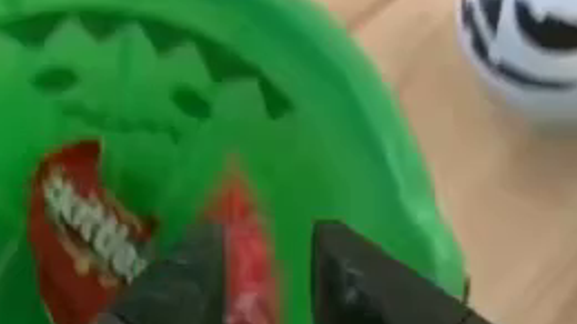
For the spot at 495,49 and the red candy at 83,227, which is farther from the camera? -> The spot at 495,49, by depth.
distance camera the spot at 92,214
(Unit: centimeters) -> Around 21.1 centimeters.
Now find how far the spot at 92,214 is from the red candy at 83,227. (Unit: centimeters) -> About 0.5 centimeters, straight-line.
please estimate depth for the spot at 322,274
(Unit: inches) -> That's 3.7 inches.
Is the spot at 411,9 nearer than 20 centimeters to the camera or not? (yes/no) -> no
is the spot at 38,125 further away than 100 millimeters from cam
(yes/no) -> yes
